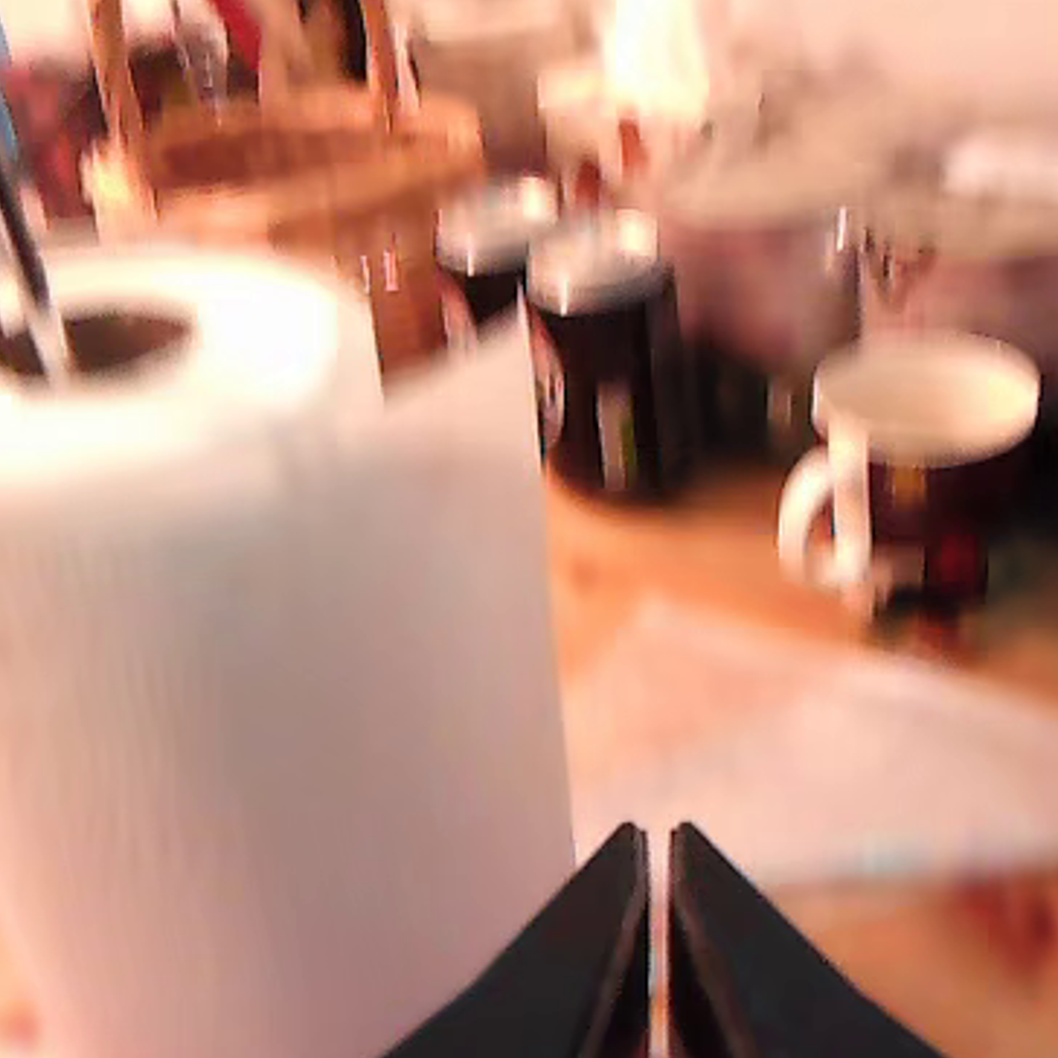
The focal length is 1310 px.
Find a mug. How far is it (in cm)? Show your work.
Position in the image: (922, 420)
Opposite edges: (869, 595), (946, 333)
Size in the image = √((946 − 869)² + (595 − 333)²) = 273 px
Actual size ≈ 11.2 cm
Depth = focal length × actual size ÷ size in the image = 1310 × 11.2 ÷ 273 = 53.7 cm
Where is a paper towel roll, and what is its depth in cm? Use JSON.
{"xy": [204, 603], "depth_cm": 20.4}
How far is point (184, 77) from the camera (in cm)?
86.6
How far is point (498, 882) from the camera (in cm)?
27.0
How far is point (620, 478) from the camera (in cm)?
58.1
